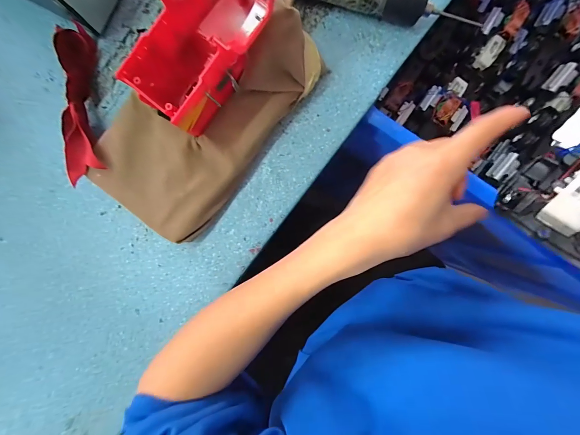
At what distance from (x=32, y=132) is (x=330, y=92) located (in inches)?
12.51

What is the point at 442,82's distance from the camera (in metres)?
0.468

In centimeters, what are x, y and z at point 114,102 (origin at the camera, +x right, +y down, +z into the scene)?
(-18.6, -12.3, 29.4)

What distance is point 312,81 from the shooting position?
269mm

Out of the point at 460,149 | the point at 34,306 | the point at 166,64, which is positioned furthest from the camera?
the point at 34,306

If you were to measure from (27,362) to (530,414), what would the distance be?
43.9 centimetres

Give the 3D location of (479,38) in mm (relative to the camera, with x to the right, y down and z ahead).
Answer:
(321, -305, 469)

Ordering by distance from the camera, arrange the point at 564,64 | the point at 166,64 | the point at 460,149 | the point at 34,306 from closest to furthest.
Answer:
the point at 460,149
the point at 166,64
the point at 34,306
the point at 564,64

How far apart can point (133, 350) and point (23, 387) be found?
0.125 meters

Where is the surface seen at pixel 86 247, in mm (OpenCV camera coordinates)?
(-215, 32, 291)

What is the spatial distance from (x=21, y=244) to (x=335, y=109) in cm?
35.8

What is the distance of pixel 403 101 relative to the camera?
0.459 meters

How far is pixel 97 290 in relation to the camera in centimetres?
29.4

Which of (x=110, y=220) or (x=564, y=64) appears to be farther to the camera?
(x=564, y=64)

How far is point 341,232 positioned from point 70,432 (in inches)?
14.13

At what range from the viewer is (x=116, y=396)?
29.7cm

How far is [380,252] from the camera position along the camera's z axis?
0.182 meters

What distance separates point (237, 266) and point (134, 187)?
0.127 meters

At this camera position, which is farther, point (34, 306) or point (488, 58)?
point (488, 58)

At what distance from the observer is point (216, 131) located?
259mm

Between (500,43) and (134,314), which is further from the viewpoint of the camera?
(500,43)

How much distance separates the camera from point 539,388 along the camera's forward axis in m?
0.158

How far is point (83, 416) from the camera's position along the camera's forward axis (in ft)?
0.950
